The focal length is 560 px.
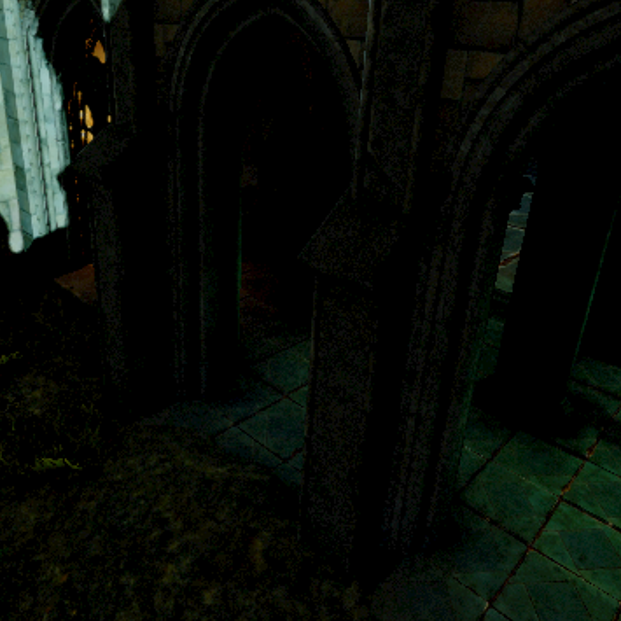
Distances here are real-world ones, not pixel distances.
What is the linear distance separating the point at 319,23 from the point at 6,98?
557 cm

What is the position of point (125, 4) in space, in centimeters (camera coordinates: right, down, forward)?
(-169, -284, 499)

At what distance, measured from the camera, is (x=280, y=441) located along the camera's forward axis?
6.46 metres

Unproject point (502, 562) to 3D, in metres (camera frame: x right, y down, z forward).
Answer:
(1.74, 2.22, 5.16)

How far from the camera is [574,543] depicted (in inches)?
212

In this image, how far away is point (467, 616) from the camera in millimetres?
4669

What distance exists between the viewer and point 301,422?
677cm

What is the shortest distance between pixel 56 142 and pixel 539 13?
685 cm

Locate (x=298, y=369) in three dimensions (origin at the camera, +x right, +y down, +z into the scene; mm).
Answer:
(-138, 755, 7688)

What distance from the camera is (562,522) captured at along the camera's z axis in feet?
18.4

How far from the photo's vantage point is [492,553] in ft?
17.2

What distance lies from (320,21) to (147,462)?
445 centimetres

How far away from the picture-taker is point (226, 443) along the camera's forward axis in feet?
20.9

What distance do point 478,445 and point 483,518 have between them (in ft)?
3.63

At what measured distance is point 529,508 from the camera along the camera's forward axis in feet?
18.7

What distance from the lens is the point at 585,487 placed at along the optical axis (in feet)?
19.7
